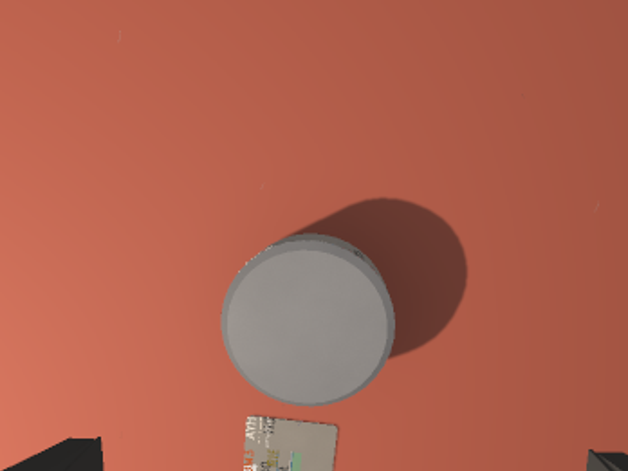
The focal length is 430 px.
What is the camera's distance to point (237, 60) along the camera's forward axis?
0.23m

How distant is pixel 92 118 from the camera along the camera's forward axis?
0.23 m

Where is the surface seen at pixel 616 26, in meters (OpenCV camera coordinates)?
(0.145, -0.099, 0.211)

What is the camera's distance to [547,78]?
216mm

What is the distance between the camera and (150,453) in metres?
0.26

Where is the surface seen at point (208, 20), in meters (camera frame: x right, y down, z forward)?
(-0.051, -0.104, 0.225)

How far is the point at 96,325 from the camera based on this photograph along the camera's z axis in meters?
0.25

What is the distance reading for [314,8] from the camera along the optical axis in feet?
0.72

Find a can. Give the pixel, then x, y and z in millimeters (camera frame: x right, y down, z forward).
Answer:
[309,320], at (-2, 41, 203)

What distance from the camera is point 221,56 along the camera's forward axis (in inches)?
8.93

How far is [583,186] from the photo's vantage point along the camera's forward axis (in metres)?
0.22
